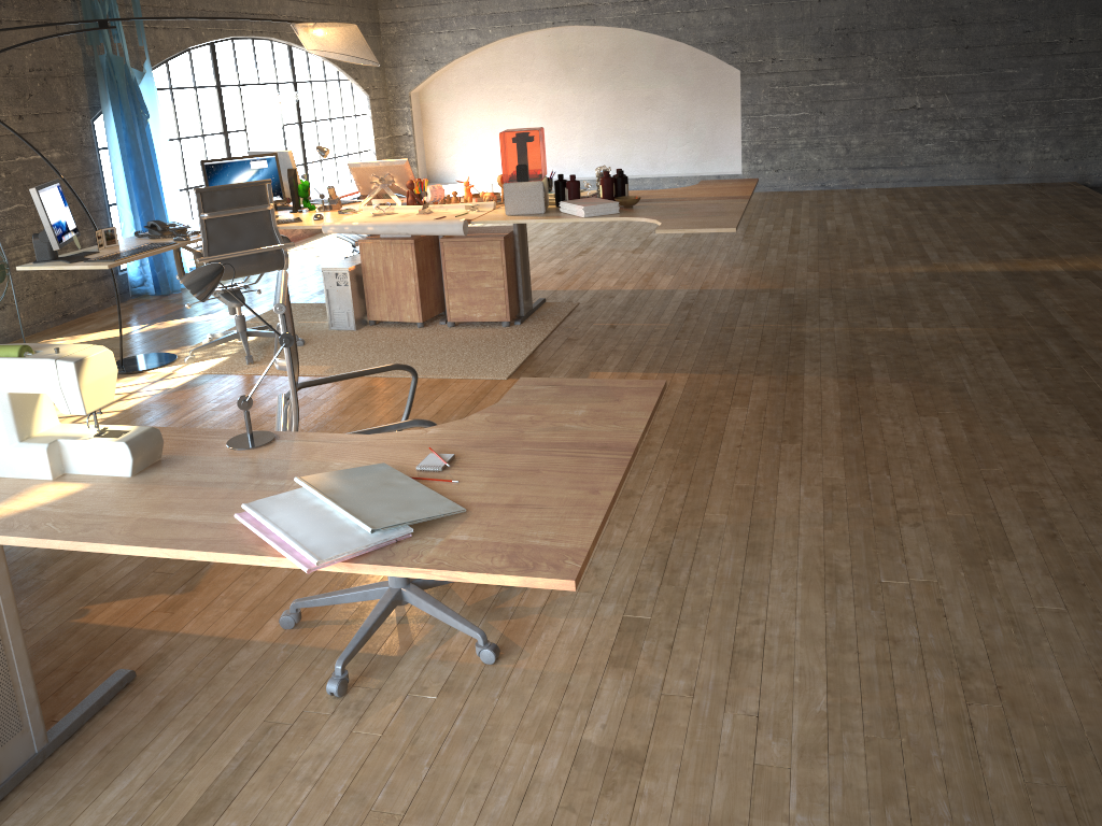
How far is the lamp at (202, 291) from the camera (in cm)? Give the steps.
Opposite edges: (201, 265), (253, 449)
Real size ≈ 41.5 cm
Apparent size = √((253 - 201)² + (449 - 265)²) = 191 px
Focal length ≈ 950 px
Distance = focal length × real size / apparent size = 950 × 41.5 / 191 = 206.4 cm
